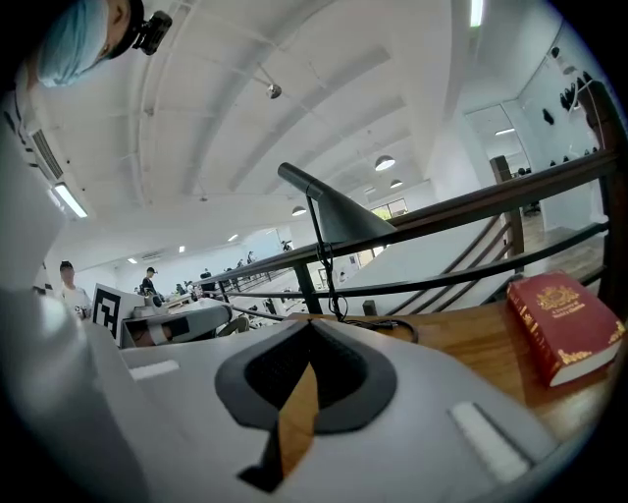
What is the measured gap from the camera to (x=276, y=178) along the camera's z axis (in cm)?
467.0

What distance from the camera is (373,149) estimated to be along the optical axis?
4071 millimetres

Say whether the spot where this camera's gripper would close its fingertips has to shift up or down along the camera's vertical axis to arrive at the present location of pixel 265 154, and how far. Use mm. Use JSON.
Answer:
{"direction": "up", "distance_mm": 2444}

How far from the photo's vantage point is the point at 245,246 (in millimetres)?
5822

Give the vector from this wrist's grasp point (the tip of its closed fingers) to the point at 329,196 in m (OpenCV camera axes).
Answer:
(0.046, -0.160, 0.202)

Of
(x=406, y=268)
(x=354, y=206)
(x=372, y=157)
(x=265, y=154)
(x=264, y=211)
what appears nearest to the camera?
(x=354, y=206)

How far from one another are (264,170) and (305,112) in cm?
210.0

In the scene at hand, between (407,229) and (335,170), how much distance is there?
545.2 cm

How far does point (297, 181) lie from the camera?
13.77 inches

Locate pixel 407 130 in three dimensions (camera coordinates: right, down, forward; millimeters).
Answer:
(2840, -3413, 3225)

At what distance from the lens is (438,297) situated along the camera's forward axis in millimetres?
1462

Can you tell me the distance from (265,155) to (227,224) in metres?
2.833

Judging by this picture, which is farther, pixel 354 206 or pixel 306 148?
pixel 306 148

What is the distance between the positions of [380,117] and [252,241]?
5966 millimetres

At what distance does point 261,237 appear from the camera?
5998mm

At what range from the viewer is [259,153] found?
11.038 feet

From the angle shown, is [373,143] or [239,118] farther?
[373,143]

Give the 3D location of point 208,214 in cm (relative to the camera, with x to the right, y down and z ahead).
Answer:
(-346.1, -108.1, 440.0)

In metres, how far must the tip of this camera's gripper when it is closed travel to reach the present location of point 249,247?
6.255

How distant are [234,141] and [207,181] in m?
1.528

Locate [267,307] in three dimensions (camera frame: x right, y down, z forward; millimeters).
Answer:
(-1275, 1775, 4096)

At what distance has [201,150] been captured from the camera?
2441 millimetres

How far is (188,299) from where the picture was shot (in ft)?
10.111

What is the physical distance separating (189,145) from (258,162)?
181.2cm

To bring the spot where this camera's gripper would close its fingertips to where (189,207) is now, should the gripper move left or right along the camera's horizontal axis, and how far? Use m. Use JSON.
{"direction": "left", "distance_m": 3.738}

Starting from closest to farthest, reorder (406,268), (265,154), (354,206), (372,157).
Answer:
1. (354,206)
2. (406,268)
3. (265,154)
4. (372,157)

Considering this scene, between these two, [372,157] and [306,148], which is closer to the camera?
[306,148]
